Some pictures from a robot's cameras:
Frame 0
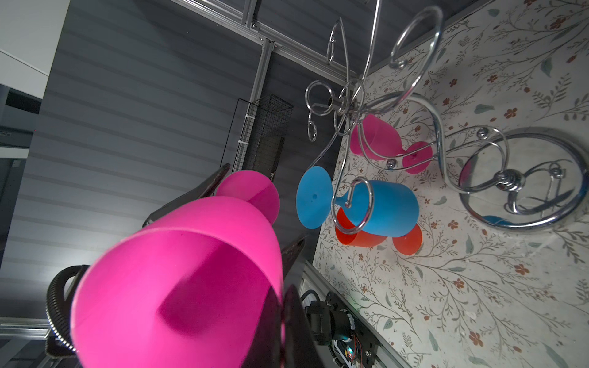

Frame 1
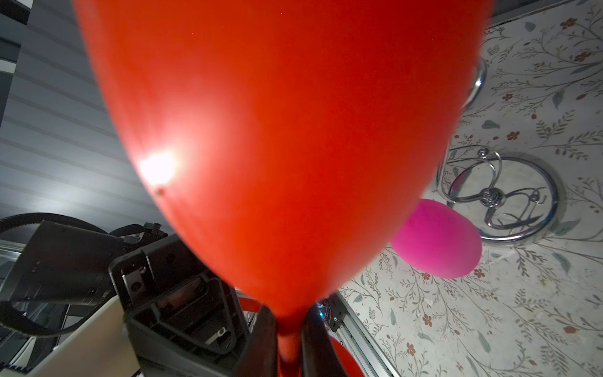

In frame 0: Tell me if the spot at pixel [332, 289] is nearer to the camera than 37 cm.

No

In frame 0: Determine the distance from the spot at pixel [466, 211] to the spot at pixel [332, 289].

Approx. 44.6 cm

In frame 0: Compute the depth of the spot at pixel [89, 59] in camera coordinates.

Approx. 60.6 cm

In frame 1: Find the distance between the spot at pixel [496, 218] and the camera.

Approx. 34.9 cm

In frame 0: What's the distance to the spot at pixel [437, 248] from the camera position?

Approx. 40.7 cm

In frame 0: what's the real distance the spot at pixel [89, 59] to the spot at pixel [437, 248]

Approx. 101.1 cm

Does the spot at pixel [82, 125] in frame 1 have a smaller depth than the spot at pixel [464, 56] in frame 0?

No

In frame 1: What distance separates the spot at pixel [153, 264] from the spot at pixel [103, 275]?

Approx. 7.7 cm

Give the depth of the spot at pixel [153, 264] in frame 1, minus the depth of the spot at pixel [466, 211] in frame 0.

-22.9 cm

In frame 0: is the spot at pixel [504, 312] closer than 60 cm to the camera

Yes

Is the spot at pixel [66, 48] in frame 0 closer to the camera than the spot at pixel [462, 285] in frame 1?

No

